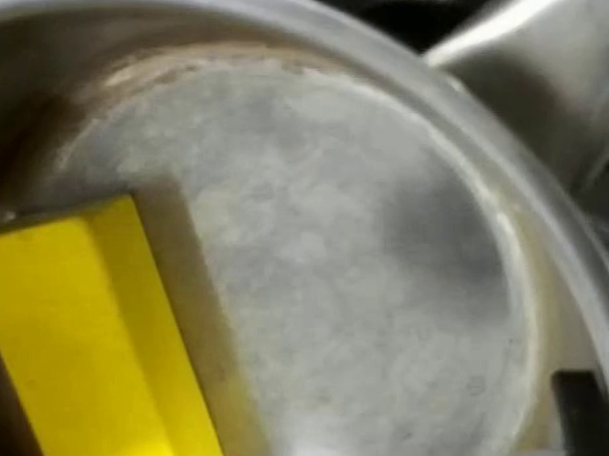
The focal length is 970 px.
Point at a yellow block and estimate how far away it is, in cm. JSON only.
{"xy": [99, 396], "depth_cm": 20.4}
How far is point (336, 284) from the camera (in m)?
0.219
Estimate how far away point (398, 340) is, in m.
0.222
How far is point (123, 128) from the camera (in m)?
0.209
